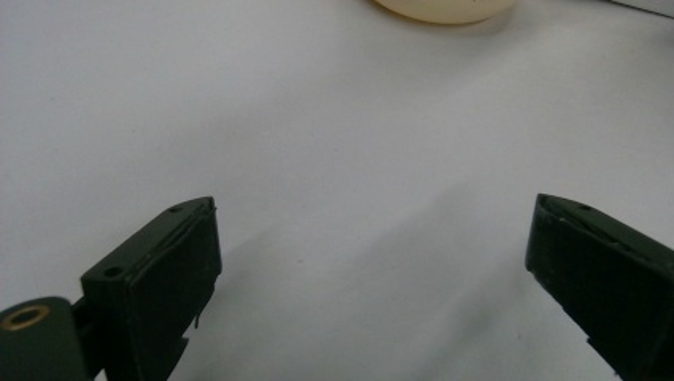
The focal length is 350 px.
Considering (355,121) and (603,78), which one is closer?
(355,121)

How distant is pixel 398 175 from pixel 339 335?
6.2 centimetres

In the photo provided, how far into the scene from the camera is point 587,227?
7.4 cm

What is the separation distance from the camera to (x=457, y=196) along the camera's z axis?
0.427 feet

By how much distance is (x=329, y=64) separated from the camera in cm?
15.8

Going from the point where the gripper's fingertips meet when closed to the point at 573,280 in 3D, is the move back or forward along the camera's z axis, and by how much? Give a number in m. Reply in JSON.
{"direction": "back", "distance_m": 0.036}

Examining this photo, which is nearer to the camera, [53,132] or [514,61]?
[53,132]

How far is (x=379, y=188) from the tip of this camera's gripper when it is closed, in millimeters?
19

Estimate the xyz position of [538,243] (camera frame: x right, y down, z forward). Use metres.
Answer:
(0.051, 0.014, 0.088)

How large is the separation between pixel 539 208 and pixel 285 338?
79 mm

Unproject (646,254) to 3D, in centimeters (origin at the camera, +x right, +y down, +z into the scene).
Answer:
(5.7, 1.2, 6.3)

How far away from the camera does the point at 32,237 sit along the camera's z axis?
11.2 cm

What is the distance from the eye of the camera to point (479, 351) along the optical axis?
105 mm

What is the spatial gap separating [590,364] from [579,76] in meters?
0.13

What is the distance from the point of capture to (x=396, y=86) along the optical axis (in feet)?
0.51

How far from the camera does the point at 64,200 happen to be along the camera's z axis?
0.390ft

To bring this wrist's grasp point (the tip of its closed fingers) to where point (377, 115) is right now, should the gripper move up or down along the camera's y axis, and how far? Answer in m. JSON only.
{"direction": "up", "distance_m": 0.039}

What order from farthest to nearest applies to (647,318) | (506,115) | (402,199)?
(506,115) > (402,199) > (647,318)

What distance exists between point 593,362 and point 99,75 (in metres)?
0.21

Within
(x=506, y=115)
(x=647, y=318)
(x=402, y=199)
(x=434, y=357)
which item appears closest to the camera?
(x=647, y=318)

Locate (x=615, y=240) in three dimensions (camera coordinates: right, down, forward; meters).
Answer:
(0.056, 0.010, 0.068)

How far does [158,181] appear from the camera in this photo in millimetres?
125

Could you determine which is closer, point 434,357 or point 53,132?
point 434,357

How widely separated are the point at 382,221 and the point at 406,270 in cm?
1.9

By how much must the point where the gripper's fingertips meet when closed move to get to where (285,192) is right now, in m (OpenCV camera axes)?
(-0.029, -0.007, 0.013)

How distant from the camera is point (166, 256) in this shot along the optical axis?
0.207 feet

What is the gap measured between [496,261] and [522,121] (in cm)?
6.8
